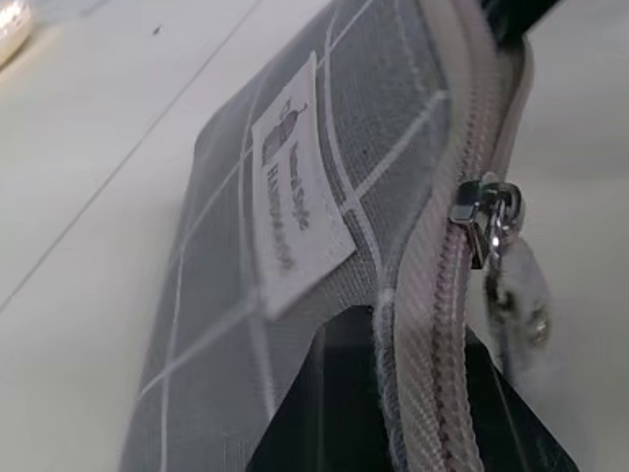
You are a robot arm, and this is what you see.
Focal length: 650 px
The camera sees the grid pouch at [293, 301] at a depth of 11.7 centimeters.
Of the spot at pixel [507, 423] and the spot at pixel [510, 90], the shallower in depth is the spot at pixel [507, 423].
How much farther the spot at pixel [126, 204] is than the spot at pixel [432, 195] from the camera: 18.3 centimeters.
Between the spot at pixel [459, 178] and the spot at pixel [249, 31], the object deeper in the scene is the spot at pixel [249, 31].
Measured in 3D, the distance from the spot at pixel [177, 392] to the grid pouch at [293, 301] is 5.1 centimeters.
From where the picture was taken, the spot at pixel [177, 392] is about 15.1 centimeters away.
A straight line from the spot at pixel [432, 195] to the spot at pixel [249, 31] would be 31.1 centimeters long.
